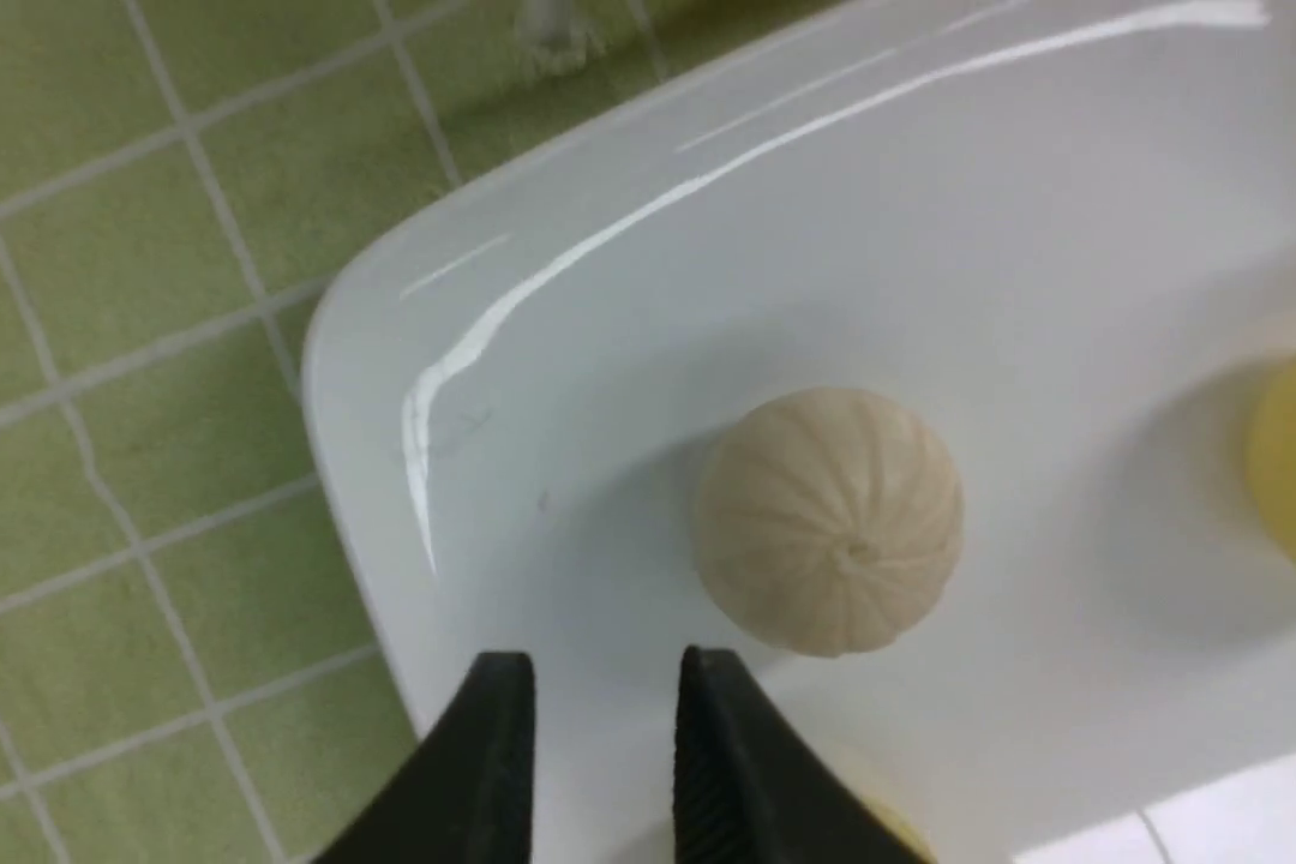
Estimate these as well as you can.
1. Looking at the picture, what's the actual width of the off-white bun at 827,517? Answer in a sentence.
Side to side, the width of the off-white bun at 827,517 is about 2.0 inches.
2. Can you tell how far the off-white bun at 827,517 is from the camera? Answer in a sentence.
The distance from the camera to the off-white bun at 827,517 comes out to 7.9 inches.
